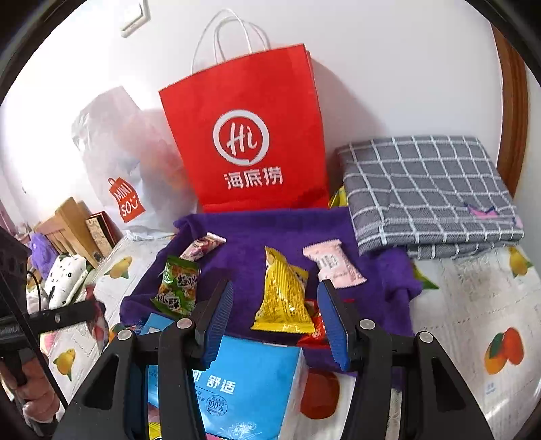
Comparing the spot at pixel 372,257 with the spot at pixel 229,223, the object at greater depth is the spot at pixel 229,223.
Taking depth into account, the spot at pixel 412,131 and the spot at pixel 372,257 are 11 inches apart.
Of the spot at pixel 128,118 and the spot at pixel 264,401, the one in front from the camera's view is the spot at pixel 264,401.
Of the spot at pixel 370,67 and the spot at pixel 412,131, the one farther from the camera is the spot at pixel 412,131.
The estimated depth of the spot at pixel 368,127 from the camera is 13 inches.
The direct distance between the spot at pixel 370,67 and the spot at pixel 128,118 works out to 17 inches.
